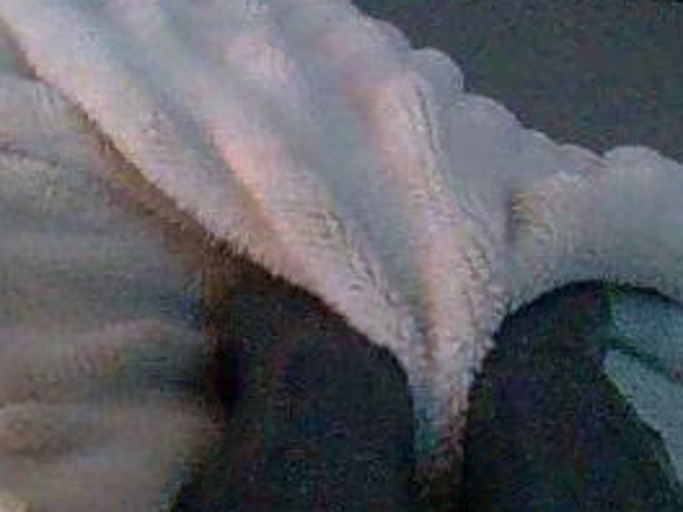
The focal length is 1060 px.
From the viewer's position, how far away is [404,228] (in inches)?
3.65

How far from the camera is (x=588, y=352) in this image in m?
0.081

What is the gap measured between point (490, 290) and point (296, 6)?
67mm

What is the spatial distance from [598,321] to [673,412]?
0.77 inches

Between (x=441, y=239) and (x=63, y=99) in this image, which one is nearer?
(x=441, y=239)

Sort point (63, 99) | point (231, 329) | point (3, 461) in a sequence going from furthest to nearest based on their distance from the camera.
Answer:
point (63, 99) → point (231, 329) → point (3, 461)

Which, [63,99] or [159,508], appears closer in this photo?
[159,508]

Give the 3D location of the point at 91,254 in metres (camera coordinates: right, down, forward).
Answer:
(-0.023, 0.000, 0.098)

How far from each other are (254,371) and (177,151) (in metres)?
0.031

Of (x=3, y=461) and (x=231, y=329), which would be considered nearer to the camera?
(x=3, y=461)

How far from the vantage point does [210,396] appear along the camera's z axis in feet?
0.288

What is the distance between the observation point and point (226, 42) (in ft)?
0.400

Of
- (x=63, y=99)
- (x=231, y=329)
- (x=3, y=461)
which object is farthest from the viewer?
(x=63, y=99)

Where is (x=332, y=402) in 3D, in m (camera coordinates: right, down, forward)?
(-0.001, 0.010, 0.072)

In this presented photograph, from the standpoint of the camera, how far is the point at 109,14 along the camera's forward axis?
0.406 ft

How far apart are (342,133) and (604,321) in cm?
3.2

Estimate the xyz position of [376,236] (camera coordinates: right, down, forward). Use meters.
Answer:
(0.003, -0.002, 0.092)

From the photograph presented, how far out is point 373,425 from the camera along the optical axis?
0.070 m

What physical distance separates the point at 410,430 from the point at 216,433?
1.6 centimetres

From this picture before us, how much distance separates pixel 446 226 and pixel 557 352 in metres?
0.017

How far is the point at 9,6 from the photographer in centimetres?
12.1

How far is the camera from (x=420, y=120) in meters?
0.105

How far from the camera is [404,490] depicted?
0.216 ft
